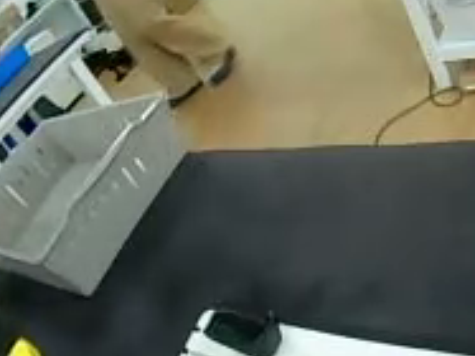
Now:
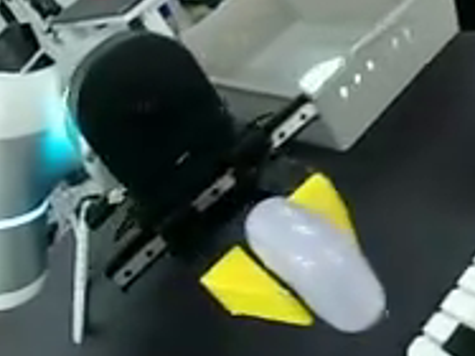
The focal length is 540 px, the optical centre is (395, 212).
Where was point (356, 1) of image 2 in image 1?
[105, 139]
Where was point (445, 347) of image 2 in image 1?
out of view
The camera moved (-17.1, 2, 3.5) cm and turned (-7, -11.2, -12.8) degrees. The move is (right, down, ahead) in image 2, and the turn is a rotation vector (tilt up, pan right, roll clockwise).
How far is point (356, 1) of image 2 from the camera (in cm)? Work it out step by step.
Match in image 1: (105, 139)
Lens distortion: too large to triangulate
Depth: about 65.6 cm
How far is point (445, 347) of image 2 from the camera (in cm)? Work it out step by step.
Match in image 1: out of view, so can't triangulate
Depth: about 29.6 cm
